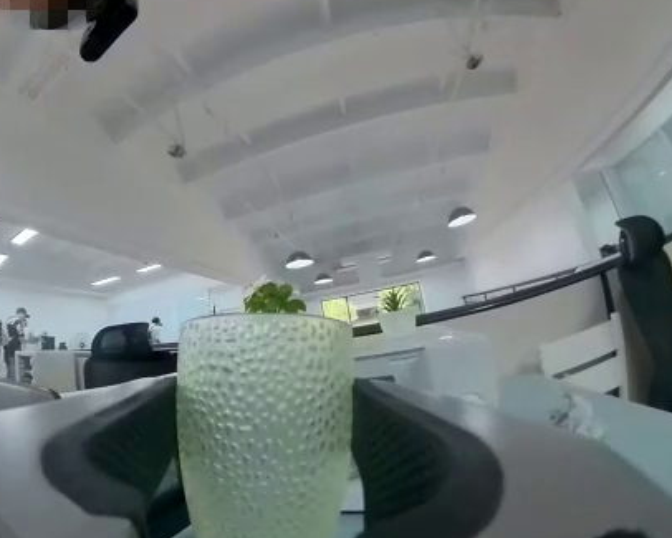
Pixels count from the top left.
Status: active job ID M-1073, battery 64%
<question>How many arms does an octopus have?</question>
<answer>Eight</answer>
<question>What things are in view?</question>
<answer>Cup, gripper jaws, plants, office chairs, ceiling lamps, people</answer>
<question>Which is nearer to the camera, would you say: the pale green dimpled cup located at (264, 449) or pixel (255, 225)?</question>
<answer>pale green dimpled cup located at (264, 449)</answer>
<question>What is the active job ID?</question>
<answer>M-1073</answer>
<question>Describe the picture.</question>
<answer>A gripper's dark jaws are around a pale green textured cup in a bright white office with chairs, potted plants and hanging lamps.</answer>
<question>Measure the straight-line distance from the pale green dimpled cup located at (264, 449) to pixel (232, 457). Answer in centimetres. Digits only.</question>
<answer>1</answer>
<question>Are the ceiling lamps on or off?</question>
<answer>On</answer>
